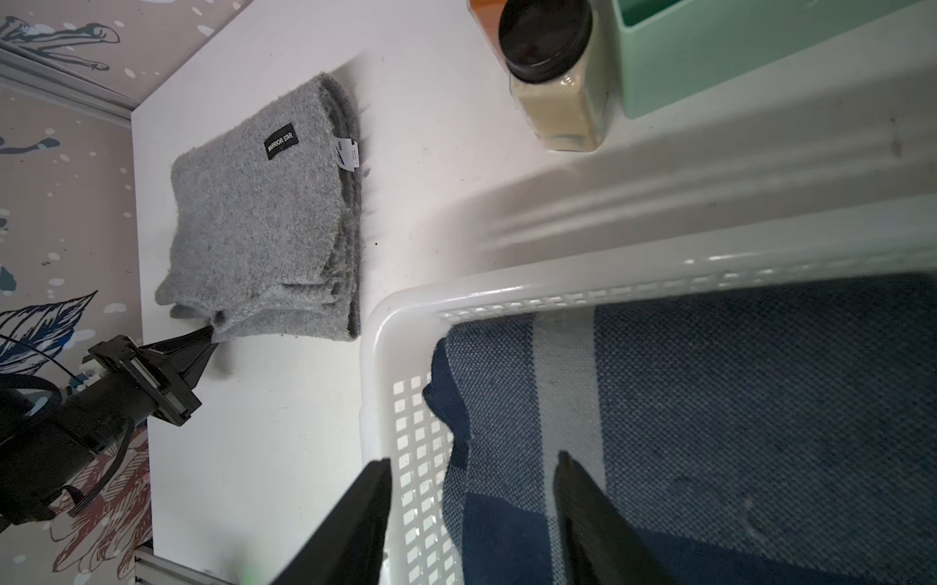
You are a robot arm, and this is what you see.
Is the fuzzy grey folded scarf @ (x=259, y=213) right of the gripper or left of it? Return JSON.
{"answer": "left"}
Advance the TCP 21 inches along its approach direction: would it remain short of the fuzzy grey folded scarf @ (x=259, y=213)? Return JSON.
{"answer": false}
